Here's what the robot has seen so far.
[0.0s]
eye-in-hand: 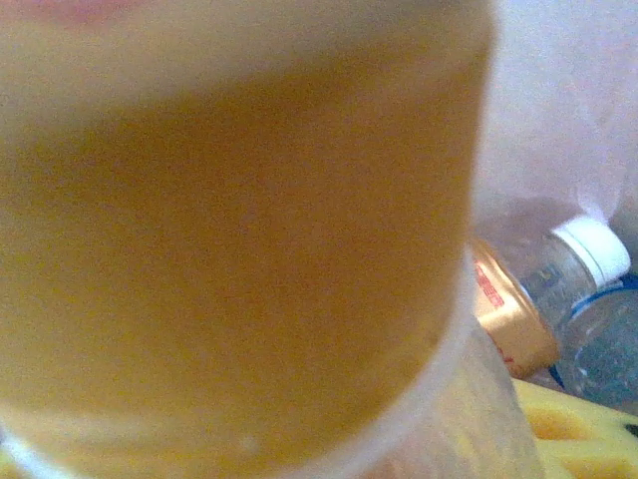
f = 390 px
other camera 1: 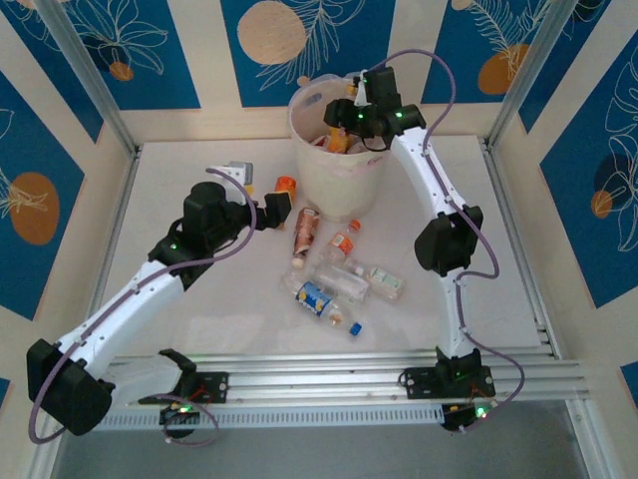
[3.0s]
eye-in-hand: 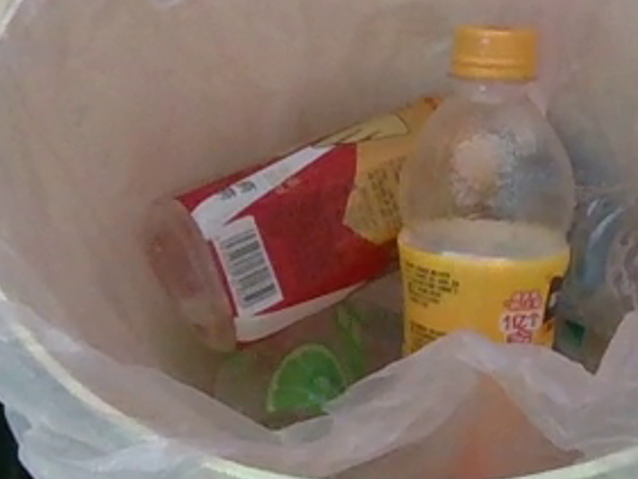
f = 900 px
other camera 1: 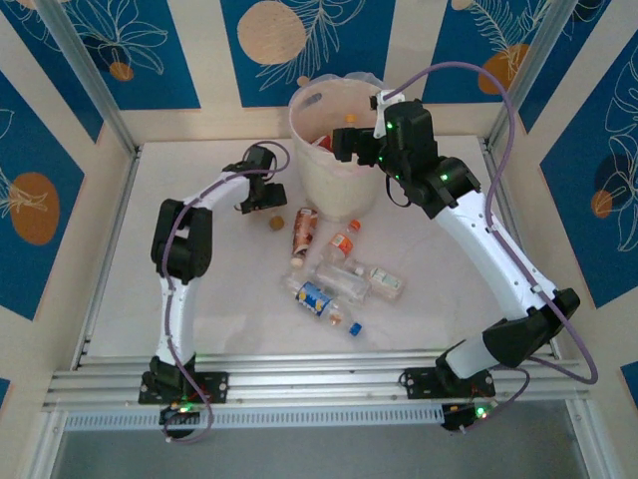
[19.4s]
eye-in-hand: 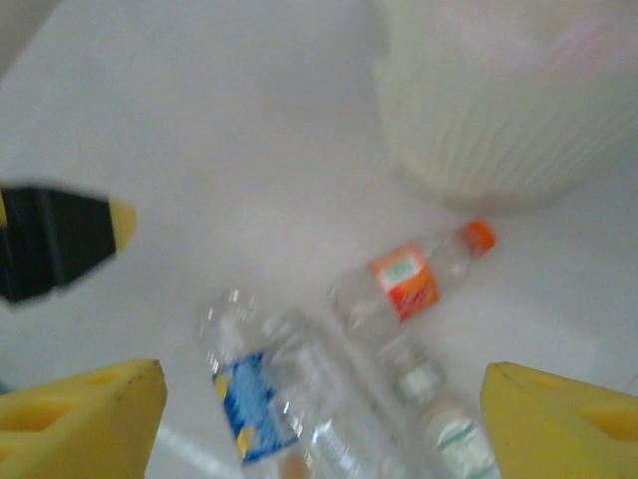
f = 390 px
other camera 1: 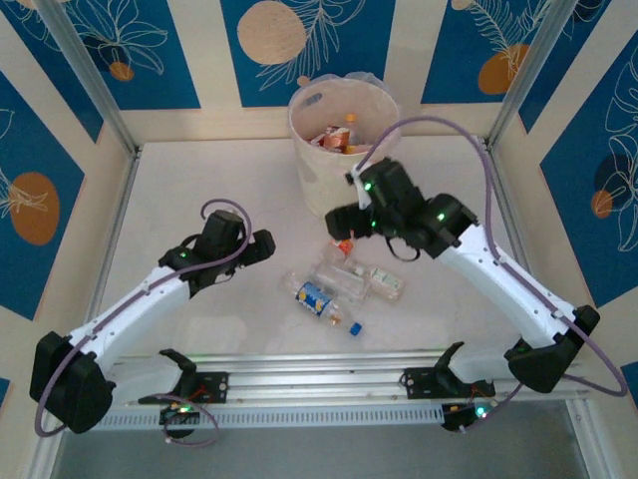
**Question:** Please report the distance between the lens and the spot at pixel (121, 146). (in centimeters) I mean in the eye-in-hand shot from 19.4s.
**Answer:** 48.5 centimetres.

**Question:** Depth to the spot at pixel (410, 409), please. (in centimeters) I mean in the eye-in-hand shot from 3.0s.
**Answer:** 21.0 centimetres.

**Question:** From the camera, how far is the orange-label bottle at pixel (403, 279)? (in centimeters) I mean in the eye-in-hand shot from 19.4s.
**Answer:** 32.3 centimetres.

